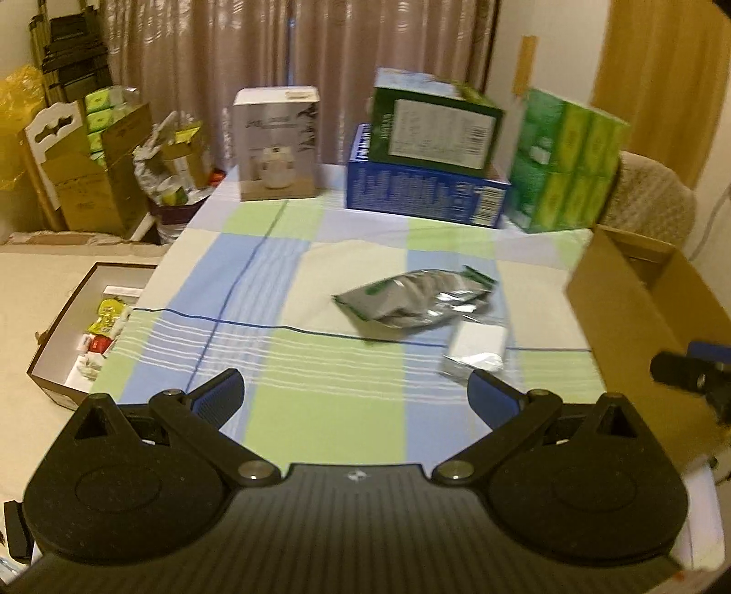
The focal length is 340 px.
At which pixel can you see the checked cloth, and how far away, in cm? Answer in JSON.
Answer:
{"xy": [320, 411], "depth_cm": 30.9}

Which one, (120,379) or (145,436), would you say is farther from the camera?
(120,379)

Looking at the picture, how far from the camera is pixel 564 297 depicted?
0.46m

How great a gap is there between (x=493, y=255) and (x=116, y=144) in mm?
1114

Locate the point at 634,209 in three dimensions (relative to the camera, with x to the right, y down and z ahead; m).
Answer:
(0.698, -0.201, 0.627)

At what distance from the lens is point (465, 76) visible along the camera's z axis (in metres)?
1.18

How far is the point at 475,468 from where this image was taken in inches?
2.35

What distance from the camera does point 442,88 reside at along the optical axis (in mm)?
478

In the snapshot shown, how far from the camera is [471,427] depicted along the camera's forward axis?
12.01 inches

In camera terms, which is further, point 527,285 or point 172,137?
point 172,137

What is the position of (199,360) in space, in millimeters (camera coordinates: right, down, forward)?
(-169, 76, 335)

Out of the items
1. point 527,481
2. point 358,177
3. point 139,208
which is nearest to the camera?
point 527,481

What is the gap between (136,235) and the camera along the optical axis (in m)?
0.99

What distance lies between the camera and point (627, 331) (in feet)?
1.01

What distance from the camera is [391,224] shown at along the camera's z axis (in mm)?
549

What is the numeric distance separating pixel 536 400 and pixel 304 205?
0.54 metres

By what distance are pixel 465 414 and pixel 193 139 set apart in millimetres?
1052

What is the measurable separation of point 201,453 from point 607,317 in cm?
45.9

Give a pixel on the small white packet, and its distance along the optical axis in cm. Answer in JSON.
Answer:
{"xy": [478, 350], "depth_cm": 33.4}
